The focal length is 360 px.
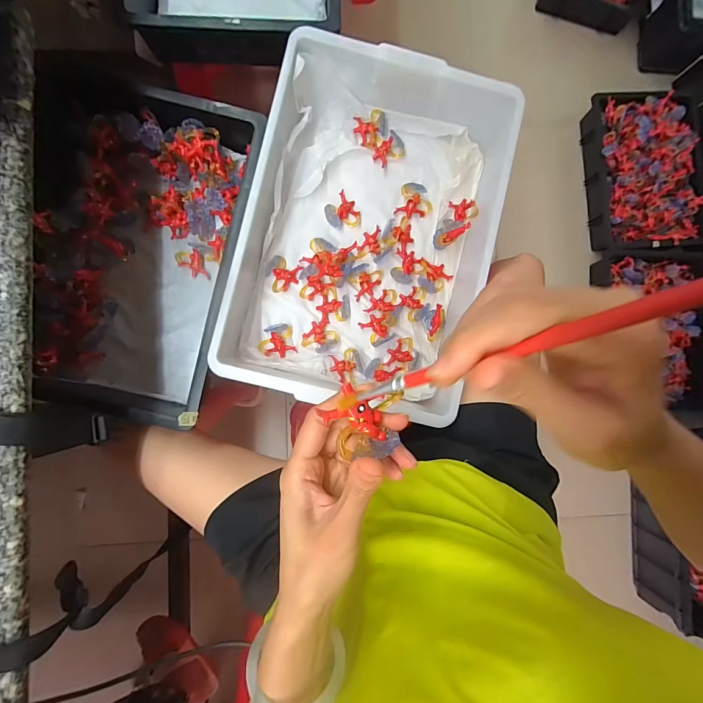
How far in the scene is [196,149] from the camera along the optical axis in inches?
20.83

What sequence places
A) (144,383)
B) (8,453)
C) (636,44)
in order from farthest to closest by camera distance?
1. (636,44)
2. (144,383)
3. (8,453)

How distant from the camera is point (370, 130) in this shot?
1.954 feet

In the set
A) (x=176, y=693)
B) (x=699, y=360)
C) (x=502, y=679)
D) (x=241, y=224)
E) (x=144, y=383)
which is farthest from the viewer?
(x=699, y=360)

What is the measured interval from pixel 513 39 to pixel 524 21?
2.89 inches

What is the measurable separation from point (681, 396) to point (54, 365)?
1.53 meters

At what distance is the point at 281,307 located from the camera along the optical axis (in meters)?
0.58

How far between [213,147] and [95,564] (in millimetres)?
1195

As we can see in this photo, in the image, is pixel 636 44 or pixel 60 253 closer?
pixel 60 253

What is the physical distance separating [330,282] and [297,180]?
0.17 m

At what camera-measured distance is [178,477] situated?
1.726 feet

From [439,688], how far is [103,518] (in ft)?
4.07

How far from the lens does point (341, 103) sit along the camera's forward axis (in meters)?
0.58

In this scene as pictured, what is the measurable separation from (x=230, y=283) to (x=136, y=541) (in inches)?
43.39

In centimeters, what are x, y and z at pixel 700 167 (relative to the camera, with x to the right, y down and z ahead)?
(105.6, -55.8, 109.4)

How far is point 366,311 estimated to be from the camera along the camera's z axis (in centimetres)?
58.6

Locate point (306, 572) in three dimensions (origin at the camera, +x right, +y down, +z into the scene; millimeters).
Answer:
(-27, 131, 215)

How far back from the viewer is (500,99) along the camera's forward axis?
20.74 inches

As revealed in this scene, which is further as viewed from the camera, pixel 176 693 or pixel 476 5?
pixel 476 5

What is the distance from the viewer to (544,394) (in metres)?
0.14

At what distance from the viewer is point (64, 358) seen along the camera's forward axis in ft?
1.79

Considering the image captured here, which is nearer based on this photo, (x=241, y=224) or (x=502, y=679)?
(x=502, y=679)

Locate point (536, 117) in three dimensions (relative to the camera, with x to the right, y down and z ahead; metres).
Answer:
(0.633, -0.802, 1.238)
